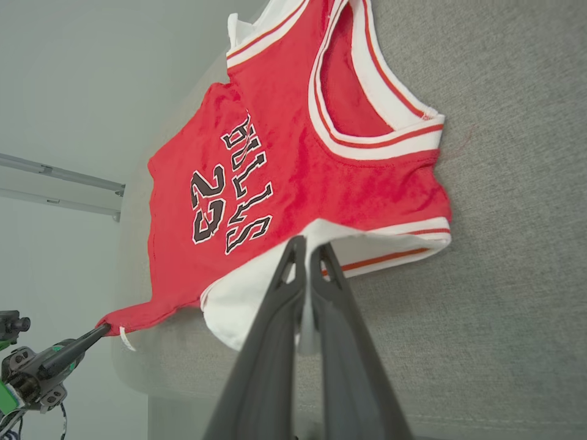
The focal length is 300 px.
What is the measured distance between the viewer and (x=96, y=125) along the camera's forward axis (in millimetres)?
900

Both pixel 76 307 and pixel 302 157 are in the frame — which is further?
pixel 76 307

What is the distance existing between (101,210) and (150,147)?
2.080ft

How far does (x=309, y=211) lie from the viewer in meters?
0.236

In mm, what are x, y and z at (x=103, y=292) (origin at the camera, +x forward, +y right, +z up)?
(1040, -658, -251)

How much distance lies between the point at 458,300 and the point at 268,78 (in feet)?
0.851

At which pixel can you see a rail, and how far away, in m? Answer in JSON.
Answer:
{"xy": [16, 161], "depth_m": 0.902}

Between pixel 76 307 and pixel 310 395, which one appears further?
pixel 76 307

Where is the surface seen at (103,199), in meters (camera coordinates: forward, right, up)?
(1.100, -0.694, 0.075)

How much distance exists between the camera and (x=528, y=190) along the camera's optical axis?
148mm

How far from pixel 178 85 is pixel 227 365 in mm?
772

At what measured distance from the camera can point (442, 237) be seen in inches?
6.68

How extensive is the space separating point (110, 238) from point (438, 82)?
1194 millimetres

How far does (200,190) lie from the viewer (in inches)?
14.76

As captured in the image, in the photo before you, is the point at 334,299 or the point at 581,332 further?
the point at 581,332

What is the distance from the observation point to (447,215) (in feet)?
0.561

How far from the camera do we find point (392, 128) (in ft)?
0.656

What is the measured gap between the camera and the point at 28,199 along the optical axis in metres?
0.941
